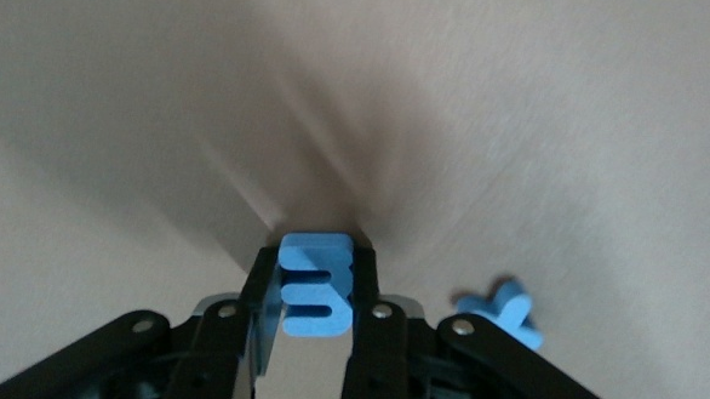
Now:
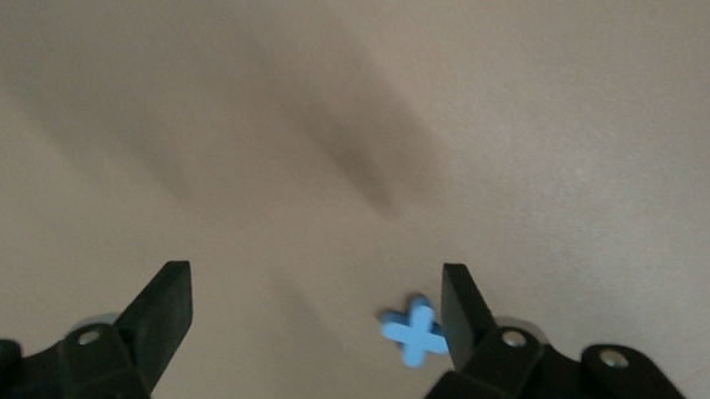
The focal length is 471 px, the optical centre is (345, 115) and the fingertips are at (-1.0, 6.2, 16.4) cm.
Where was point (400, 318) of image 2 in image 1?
[482, 305]
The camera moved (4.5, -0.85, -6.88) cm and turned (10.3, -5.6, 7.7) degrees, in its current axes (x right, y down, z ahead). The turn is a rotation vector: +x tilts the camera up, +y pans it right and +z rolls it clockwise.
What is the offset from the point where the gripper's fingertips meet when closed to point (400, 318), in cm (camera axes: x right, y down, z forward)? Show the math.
In image 1: (482, 305)
Lens distortion: small
Corrected for the turn = (482, 305) rotated by (-10.3, 5.6, -7.7) degrees = (584, 395)
Disparity in x = 584 - 400 = 184 px
Pixels from centre = 584 - 345 = 239 px
Depth = (focal length * move right - pixels from centre * move ahead) / disparity = (471 * 4.5 - 239 * (-6.88)) / 184 = (2119.5 - (-1644.32)) / 184 = 3763.82 / 184 = 20.5 cm
Right of the camera = (x - centre x) * depth / focal length = (400 - 345) * 20.5 / 471 = 2.4 cm
Down from the camera = (y - centre y) * depth / focal length = (318 - 115) * 20.5 / 471 = 8.8 cm
Offset = (right, down, depth) - fingertips = (2.4, 8.8, 20.5) - (-1.0, 6.2, 16.4) = (3.4, 2.6, 4.1) cm
If I closed now, would that point be between the fingertips? no
